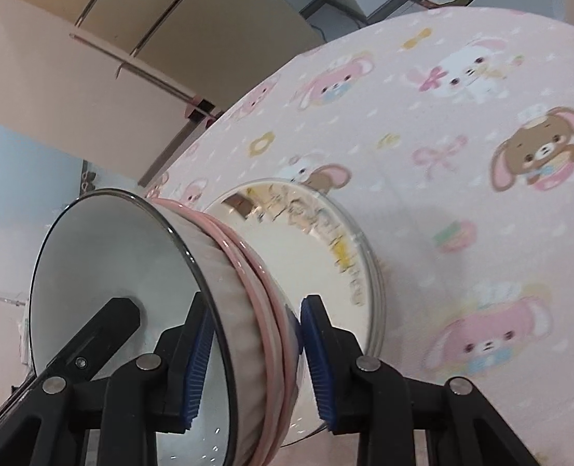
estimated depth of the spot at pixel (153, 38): 88.6 centimetres
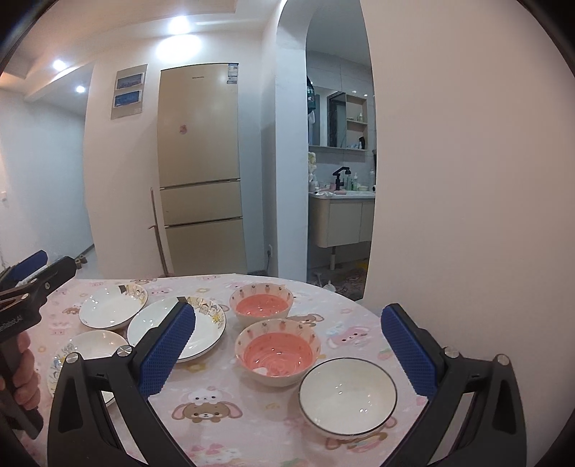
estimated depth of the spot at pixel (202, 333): 37.8 centimetres
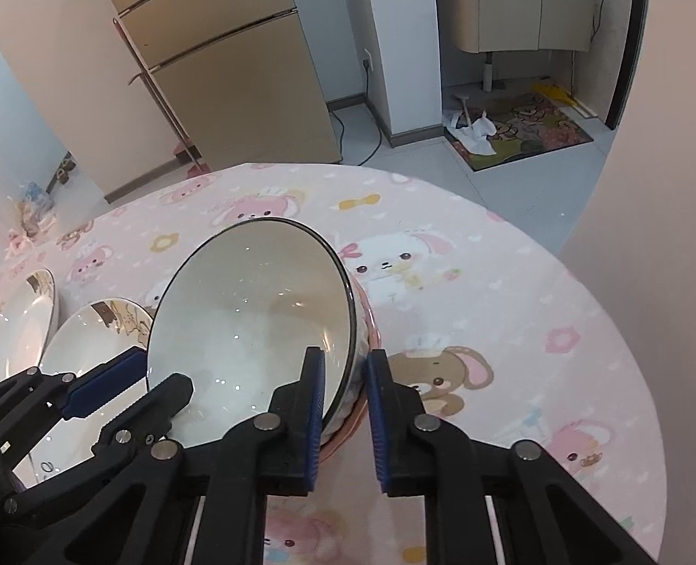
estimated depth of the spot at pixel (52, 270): 34.3 centimetres
